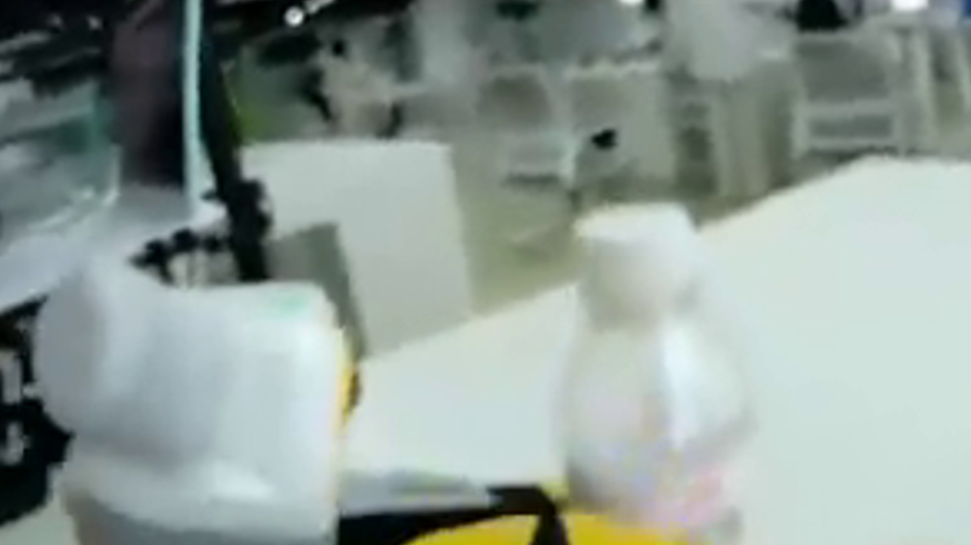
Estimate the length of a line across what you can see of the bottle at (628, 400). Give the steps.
Physical size ≈ 5.3 cm
Endpoints: (556, 400), (749, 400)
Size in pixels = 749 − 556 = 193 px
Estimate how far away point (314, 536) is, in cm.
13.1
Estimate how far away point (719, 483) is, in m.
0.174
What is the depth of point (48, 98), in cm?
386.6
